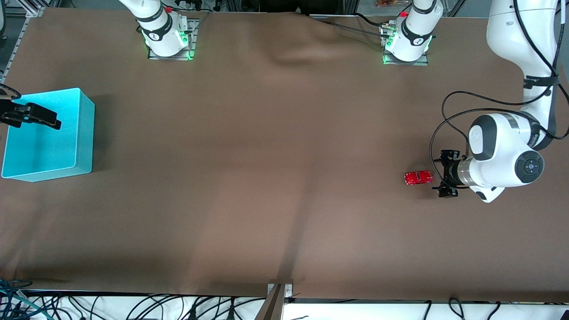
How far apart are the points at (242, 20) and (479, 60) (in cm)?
104.7
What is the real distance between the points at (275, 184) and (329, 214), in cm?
22.4
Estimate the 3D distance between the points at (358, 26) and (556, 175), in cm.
98.0
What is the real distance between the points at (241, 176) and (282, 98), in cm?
36.5
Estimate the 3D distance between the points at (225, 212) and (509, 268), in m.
0.994
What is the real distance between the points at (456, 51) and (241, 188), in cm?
109.6
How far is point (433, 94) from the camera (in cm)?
119.5
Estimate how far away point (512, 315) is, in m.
0.949
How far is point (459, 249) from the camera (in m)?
1.004
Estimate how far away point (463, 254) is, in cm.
99.9
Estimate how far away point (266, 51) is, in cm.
124.2
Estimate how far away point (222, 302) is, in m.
0.949
